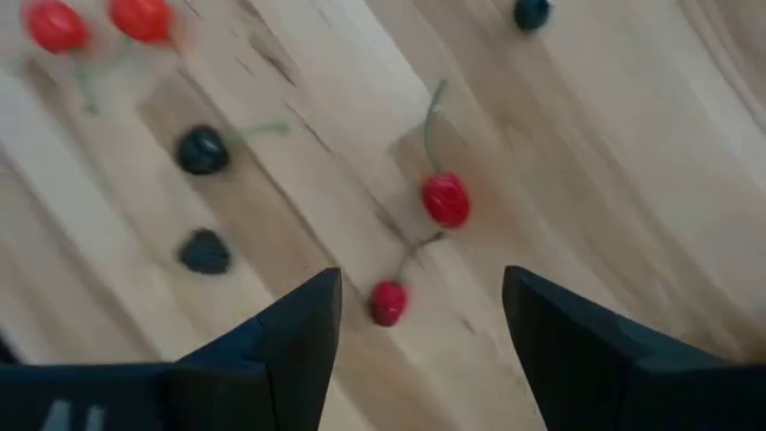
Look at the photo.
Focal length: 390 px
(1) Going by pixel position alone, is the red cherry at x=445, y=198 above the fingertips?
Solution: Yes
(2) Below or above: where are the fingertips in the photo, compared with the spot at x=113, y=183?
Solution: Below
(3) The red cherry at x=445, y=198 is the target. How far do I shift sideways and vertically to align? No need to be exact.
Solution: Right: 14 mm; up: 2 mm
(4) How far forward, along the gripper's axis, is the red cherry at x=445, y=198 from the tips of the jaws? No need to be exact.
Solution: Approx. 70 mm
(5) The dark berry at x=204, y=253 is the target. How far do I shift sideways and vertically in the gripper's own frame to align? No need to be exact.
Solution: Left: 106 mm; down: 32 mm
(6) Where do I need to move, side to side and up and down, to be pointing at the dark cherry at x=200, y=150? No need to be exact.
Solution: Left: 103 mm; up: 20 mm
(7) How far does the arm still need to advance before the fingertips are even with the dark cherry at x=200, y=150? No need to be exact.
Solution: Approx. 91 mm
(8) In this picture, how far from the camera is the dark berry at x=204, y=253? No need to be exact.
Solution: Approx. 198 mm
